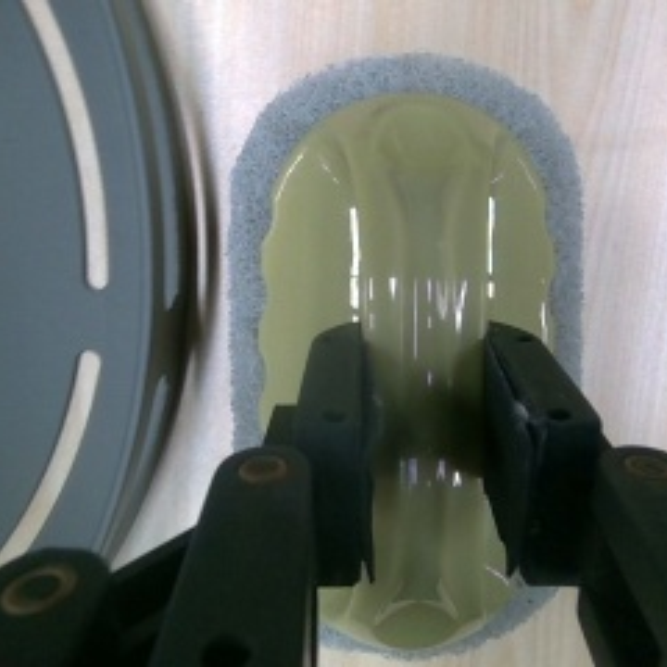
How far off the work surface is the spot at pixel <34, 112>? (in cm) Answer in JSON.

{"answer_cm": 0.0}

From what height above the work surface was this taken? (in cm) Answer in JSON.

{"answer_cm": 20.4}

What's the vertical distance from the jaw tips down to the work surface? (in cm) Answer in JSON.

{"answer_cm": 9.4}

